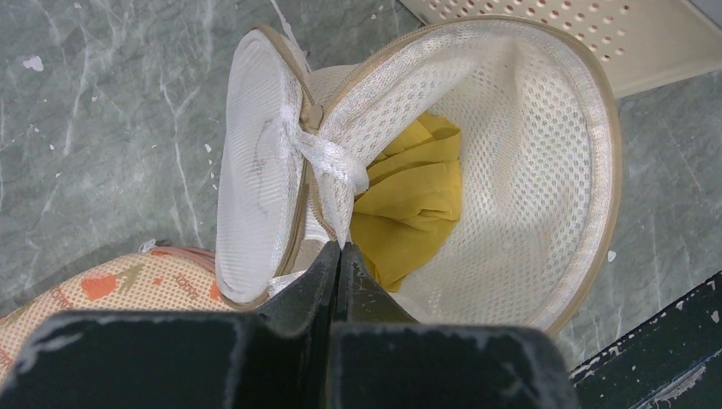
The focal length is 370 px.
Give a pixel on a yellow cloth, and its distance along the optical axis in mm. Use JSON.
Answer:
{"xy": [418, 201], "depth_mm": 228}

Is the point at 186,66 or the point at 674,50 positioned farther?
the point at 186,66

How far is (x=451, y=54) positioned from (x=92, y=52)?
0.904 ft

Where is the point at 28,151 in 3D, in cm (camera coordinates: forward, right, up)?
(27.1, -24.5, 3.9)

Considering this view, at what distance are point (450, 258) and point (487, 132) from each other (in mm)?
78

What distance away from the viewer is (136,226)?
0.926ft

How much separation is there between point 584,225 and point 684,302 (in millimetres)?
306

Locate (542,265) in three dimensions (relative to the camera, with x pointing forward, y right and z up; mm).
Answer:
(175, 85, -29)

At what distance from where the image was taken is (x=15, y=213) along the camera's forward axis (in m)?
0.27

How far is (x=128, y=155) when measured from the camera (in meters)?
0.28

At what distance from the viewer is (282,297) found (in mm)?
90

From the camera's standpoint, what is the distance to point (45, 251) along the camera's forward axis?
10.70 inches

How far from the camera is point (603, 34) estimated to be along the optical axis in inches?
8.05

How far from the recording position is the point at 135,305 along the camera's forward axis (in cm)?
25.1

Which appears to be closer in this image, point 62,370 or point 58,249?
point 62,370

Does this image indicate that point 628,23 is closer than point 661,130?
Yes

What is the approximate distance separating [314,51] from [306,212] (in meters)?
0.20

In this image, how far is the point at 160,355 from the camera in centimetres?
3.2
